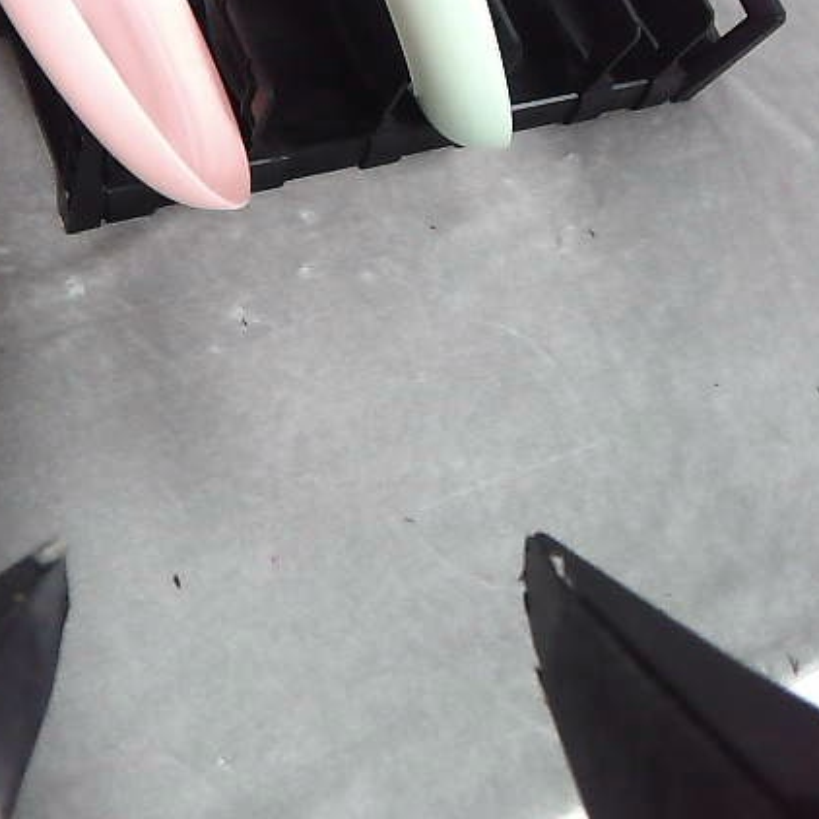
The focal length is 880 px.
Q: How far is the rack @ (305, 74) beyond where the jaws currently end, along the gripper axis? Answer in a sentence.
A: Ignoring sideways offset, the rack @ (305, 74) is ahead of the fingertips along the approach axis by 0.38 metres.
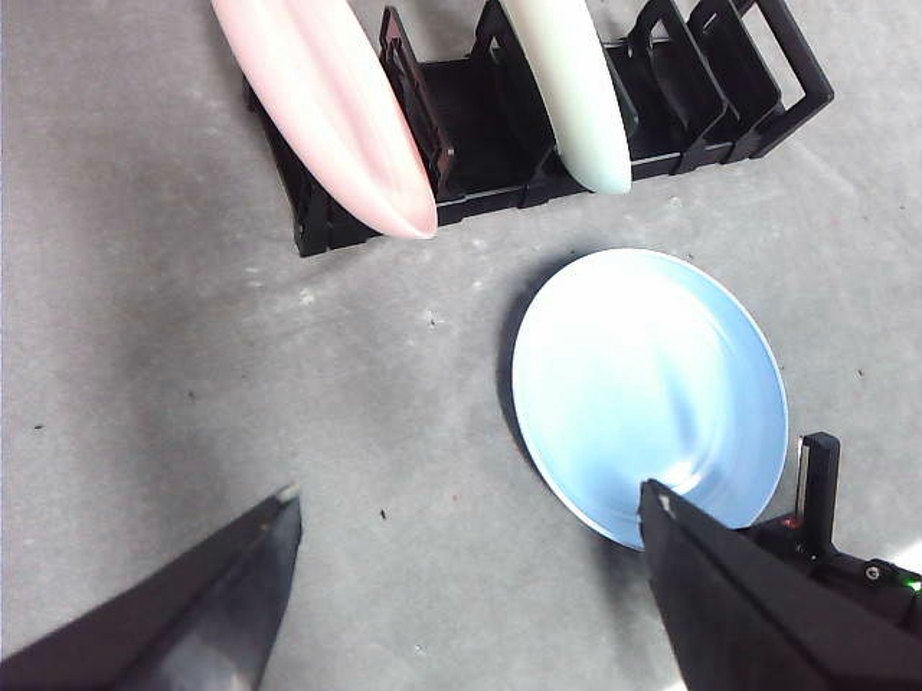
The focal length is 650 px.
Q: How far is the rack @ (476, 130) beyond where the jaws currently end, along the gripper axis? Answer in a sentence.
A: Ignoring sideways offset, the rack @ (476, 130) is ahead of the fingertips along the approach axis by 0.38 metres.
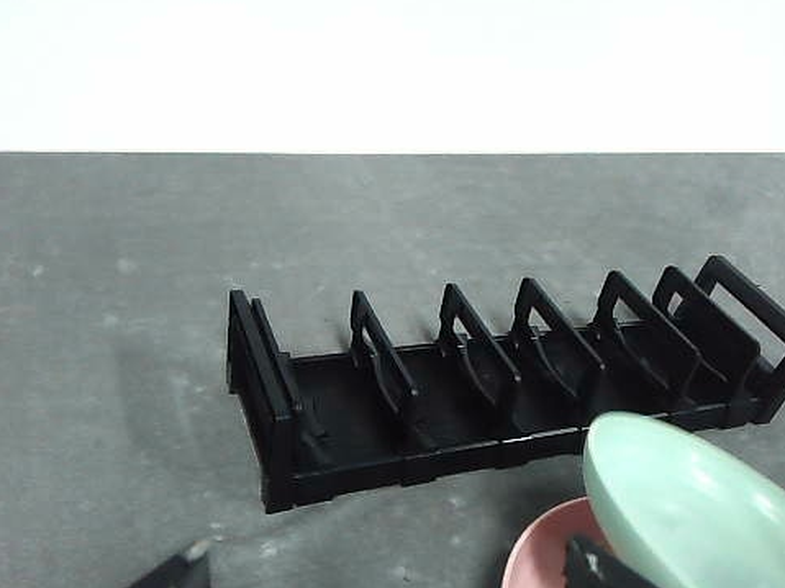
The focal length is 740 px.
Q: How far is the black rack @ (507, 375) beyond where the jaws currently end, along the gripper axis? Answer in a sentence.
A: Ignoring sideways offset, the black rack @ (507, 375) is ahead of the fingertips along the approach axis by 0.33 metres.
